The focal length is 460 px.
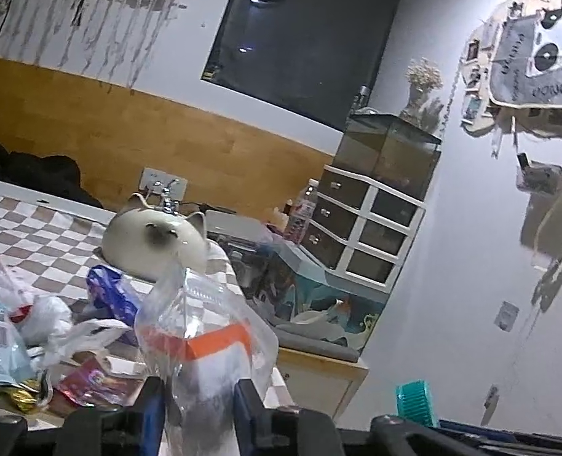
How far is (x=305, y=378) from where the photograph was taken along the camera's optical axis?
1325mm

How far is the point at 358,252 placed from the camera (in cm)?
132.3

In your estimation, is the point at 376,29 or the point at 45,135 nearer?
the point at 45,135

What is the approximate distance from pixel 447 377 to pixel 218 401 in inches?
41.52

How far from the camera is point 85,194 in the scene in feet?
4.496

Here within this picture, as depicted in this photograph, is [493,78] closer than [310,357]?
Yes

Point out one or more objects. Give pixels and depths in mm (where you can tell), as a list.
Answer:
- crumpled white bag (42, 319): 372 mm
- orange band (202, 344)
- red wrapper (98, 384): 337 mm

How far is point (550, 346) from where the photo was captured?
0.784m

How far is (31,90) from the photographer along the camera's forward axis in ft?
4.833

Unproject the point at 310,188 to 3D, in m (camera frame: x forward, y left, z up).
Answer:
(1.521, -0.100, 0.129)

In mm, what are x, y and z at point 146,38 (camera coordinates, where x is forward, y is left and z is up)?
(1567, 471, 723)

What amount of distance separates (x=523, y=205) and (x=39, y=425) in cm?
104.0

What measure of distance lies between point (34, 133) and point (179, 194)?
0.602 m

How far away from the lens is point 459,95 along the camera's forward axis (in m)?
1.317

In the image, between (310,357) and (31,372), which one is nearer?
(31,372)

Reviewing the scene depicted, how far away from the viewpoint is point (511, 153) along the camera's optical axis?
3.451 feet

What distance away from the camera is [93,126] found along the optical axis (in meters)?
1.569

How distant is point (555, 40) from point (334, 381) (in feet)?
3.808
